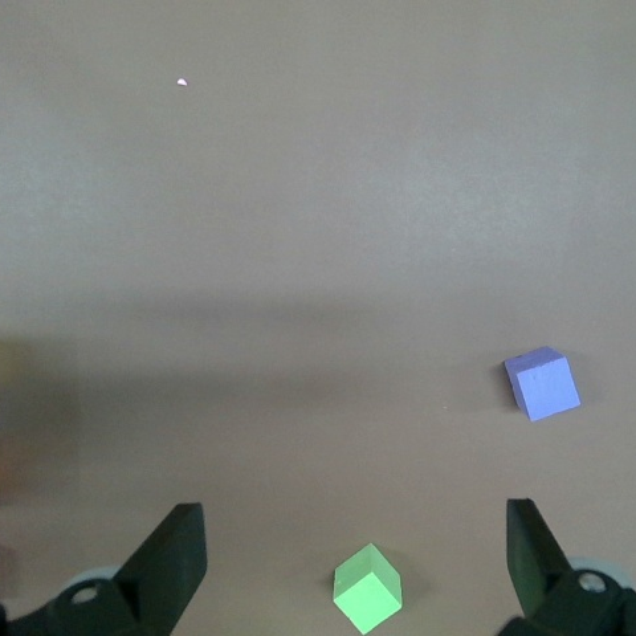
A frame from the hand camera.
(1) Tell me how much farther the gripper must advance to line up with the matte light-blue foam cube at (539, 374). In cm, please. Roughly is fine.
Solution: 40cm
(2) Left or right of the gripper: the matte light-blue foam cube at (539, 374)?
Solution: right
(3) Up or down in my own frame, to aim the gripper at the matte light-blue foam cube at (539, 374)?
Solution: down
